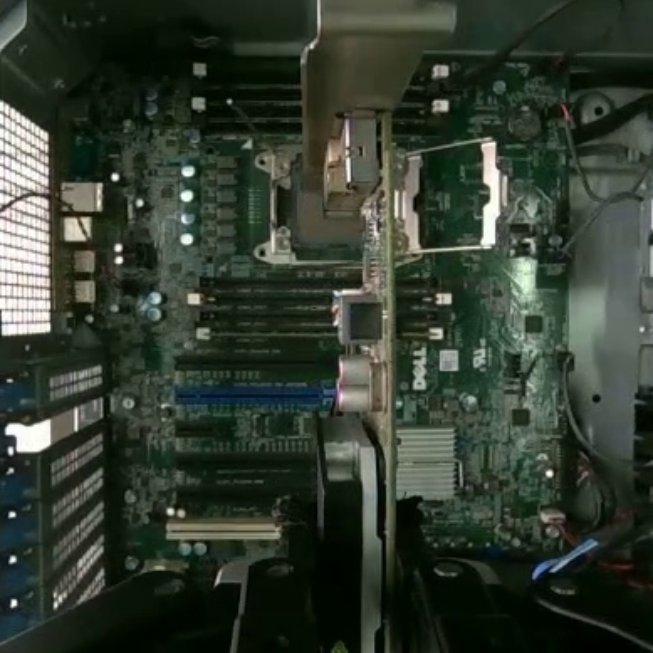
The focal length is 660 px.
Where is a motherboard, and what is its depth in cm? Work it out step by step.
Location: (193, 276)
Opposite edges: (81, 321), (566, 307)
Apparent span = √((566 − 81)² + (321 − 307)²) = 485 px
Physical span ≈ 29.6 cm
Depth = focal length × physical span ÷ apparent span = 660 × 29.6 ÷ 485 = 40.3 cm
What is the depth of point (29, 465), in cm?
29.9
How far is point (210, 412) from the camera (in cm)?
40.7
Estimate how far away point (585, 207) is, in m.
0.412
